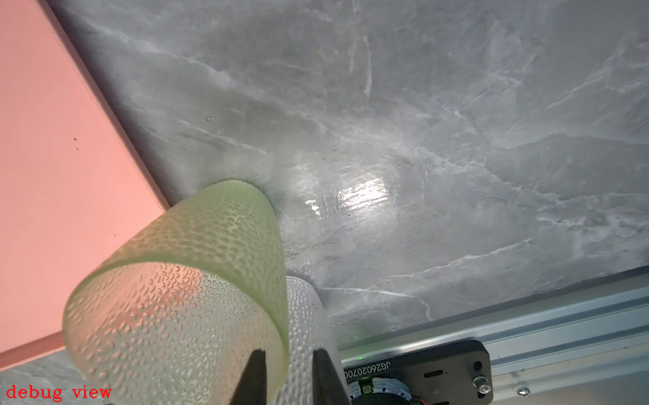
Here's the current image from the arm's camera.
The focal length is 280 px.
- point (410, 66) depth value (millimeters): 156
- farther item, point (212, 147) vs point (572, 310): point (572, 310)
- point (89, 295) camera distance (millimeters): 88
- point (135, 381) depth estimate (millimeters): 102
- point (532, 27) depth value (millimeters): 155
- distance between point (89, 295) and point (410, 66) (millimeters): 175
